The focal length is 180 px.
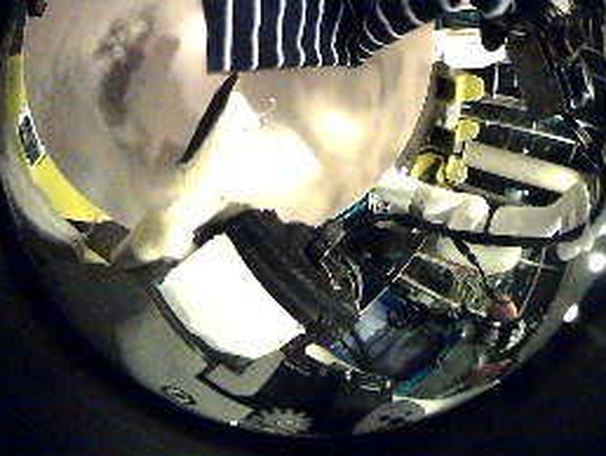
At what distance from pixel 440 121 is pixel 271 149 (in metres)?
3.84

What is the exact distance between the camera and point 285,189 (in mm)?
246

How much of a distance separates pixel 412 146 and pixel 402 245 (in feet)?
7.57

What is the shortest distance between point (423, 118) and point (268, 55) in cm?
286.7

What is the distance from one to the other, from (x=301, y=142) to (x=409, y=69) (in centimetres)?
33.4

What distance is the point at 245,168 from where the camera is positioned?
0.19 m

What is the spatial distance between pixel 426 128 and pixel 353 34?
2984 millimetres

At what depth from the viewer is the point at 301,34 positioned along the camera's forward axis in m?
0.10

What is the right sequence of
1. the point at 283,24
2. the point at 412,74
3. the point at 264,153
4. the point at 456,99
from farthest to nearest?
the point at 456,99 → the point at 412,74 → the point at 264,153 → the point at 283,24

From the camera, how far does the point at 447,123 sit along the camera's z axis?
252.8cm

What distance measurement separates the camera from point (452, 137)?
222.9cm

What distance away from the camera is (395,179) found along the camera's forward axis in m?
0.47

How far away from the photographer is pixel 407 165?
2.29 metres

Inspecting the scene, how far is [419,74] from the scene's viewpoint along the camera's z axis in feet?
0.90

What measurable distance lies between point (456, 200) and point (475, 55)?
2.322ft

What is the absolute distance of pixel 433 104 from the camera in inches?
76.34

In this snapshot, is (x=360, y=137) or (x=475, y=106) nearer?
(x=360, y=137)

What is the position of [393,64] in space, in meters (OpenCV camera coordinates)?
(0.181, -0.283, 0.209)

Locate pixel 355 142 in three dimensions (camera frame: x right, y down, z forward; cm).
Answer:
(9.1, -13.6, 27.0)

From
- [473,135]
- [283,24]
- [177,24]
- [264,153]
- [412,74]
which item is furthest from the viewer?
[473,135]

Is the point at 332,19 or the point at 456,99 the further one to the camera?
the point at 456,99

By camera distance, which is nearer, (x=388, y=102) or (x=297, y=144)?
(x=297, y=144)

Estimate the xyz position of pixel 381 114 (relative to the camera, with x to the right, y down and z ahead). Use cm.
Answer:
(15.3, -19.7, 26.9)
